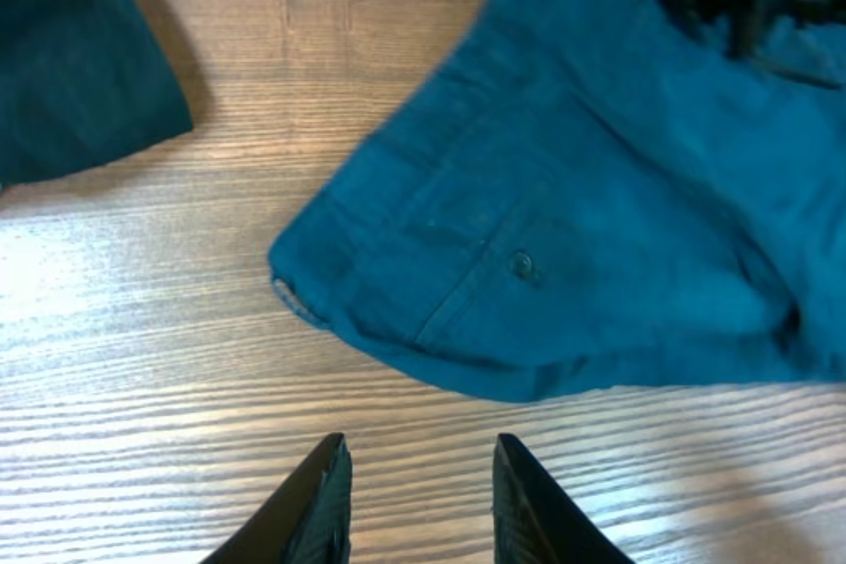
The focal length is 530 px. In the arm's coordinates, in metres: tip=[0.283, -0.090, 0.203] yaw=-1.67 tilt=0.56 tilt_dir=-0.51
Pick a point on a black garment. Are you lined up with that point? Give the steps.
Black garment: pixel (44, 95)
Going straight down, the gripper lands at: (333, 349)
Offset right in the image ~ -0.131 m
Offset up in the image ~ 0.117 m
Image right, in the arm's axes = (cos(yaw), sin(yaw)) = (cos(-1.67), sin(-1.67)) = (-0.099, -0.995)
Image up, in the arm's axes = (-sin(yaw), cos(yaw)) = (0.995, -0.099)
Move = offset right * image right + offset up * image up = -0.131 * (-0.099, -0.995) + 0.117 * (0.995, -0.099) = (0.129, 0.119) m
Goal = tip + move = (0.283, -0.090) + (0.129, 0.119) = (0.412, 0.029) m
Length of the move = sqrt(0.129**2 + 0.119**2) = 0.176 m
Lined up (within 0.02 m)? 0.176 >= 0.02, so no
